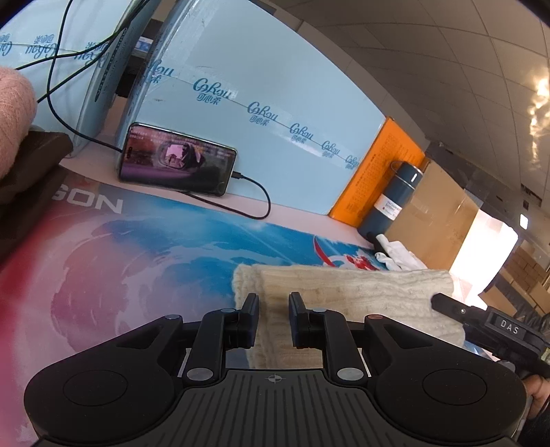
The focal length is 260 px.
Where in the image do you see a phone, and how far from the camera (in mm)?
(177, 160), 308 mm

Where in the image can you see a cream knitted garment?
[344,296]

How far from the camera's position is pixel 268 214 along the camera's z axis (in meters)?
0.404

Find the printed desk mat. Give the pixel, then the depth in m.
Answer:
(138, 261), 0.184 m

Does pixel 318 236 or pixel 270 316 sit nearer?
pixel 270 316

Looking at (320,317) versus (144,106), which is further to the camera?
(144,106)

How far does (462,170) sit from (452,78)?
3048mm

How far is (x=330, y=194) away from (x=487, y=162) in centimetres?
517.9

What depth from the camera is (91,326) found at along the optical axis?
0.116 meters

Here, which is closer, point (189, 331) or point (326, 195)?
point (189, 331)

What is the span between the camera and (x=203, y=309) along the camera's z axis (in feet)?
0.593

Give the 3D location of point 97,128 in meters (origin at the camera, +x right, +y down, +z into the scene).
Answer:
(-0.290, -0.177, 0.316)

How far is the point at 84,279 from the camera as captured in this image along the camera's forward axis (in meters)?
0.139

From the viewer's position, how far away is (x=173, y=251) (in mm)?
220

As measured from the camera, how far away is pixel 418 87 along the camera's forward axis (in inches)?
122.88

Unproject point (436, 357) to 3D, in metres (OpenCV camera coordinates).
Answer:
(0.049, 0.037, 0.061)

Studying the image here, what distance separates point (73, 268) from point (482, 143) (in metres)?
5.039

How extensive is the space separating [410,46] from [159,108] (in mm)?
3383

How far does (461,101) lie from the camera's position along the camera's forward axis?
2.536 m

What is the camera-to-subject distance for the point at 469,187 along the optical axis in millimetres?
4428
